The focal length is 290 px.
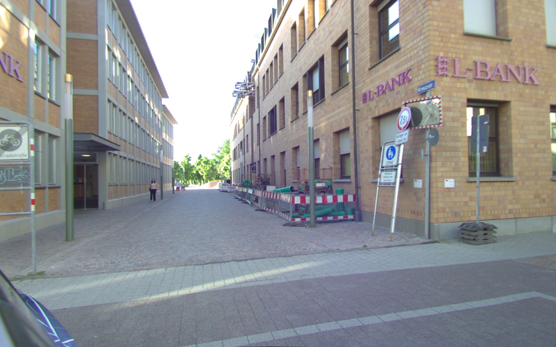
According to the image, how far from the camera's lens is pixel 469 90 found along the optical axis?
7399mm

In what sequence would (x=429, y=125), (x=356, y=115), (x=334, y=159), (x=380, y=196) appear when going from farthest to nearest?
(x=334, y=159), (x=356, y=115), (x=380, y=196), (x=429, y=125)

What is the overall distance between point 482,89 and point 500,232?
360 centimetres

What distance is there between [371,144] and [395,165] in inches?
92.7

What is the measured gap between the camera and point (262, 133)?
27264 mm

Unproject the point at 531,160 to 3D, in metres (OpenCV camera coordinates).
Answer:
(7.07, -0.31, 7.93)

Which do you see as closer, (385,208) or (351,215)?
(385,208)

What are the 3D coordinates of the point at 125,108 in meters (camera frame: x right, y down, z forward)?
(-11.15, -4.69, 21.70)

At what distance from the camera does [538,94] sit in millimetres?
8047

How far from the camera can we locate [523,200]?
25.5 feet

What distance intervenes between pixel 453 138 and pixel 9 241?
12.3 meters

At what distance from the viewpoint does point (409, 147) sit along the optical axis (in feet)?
25.5

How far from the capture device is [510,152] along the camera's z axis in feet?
26.0

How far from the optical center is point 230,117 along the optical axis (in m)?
58.1

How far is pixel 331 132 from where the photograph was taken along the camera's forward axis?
12738 millimetres

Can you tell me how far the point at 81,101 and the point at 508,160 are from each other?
20.1 metres

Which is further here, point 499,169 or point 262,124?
point 262,124

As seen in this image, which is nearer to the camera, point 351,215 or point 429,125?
point 429,125

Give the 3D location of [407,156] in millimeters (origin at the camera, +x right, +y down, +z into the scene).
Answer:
(3649, -428, 7855)

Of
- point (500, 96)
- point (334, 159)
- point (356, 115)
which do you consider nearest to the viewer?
point (500, 96)

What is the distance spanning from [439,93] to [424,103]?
469 millimetres

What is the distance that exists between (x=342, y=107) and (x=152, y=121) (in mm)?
28036

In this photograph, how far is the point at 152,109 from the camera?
33642 mm
